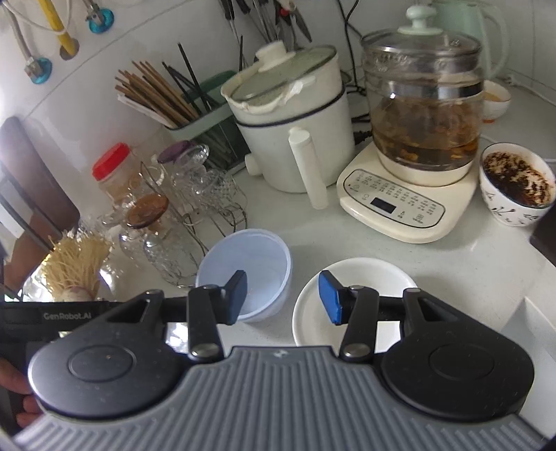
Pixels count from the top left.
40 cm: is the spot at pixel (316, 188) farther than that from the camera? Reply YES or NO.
NO

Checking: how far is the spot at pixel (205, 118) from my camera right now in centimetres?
40.1 cm

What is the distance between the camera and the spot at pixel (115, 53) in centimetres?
34.3 cm

